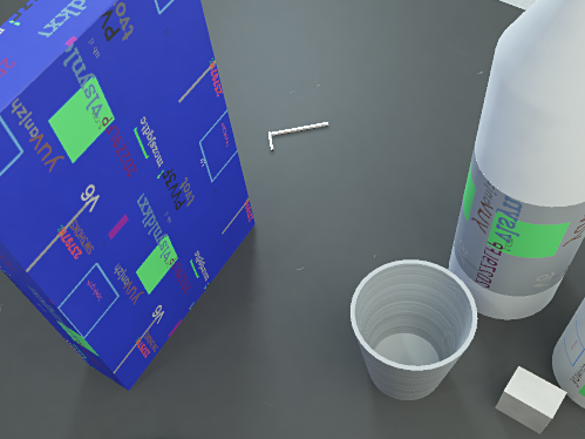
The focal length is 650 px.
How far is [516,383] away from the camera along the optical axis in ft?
1.539

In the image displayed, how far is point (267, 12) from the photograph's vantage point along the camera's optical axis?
792mm

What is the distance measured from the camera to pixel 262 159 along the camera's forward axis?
2.172 feet

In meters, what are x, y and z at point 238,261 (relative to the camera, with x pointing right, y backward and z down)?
(-0.050, -0.594, 0.038)

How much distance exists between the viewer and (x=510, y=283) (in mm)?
491

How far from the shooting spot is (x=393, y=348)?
52.7 centimetres

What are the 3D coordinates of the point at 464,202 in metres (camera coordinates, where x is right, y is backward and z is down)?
(0.125, -0.482, -0.012)

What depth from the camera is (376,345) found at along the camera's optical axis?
0.529 meters

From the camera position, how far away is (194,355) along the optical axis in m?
0.543

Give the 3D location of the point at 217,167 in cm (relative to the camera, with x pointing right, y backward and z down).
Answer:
(-5.9, -51.4, -4.1)

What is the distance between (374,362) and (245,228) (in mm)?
206

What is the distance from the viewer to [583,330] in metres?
0.439

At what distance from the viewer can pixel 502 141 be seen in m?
0.394
